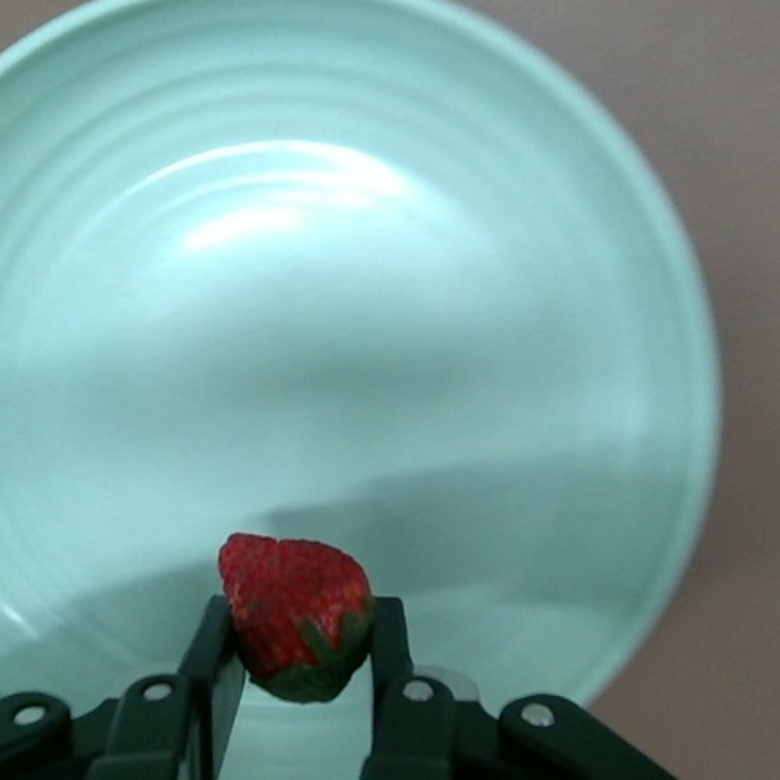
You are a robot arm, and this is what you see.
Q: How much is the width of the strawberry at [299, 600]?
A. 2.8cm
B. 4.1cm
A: A
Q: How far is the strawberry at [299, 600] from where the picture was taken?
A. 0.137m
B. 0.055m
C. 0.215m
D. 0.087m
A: A
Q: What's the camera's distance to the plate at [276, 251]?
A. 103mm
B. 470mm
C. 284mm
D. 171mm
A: D
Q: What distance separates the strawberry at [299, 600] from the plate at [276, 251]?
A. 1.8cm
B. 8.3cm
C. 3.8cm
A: B
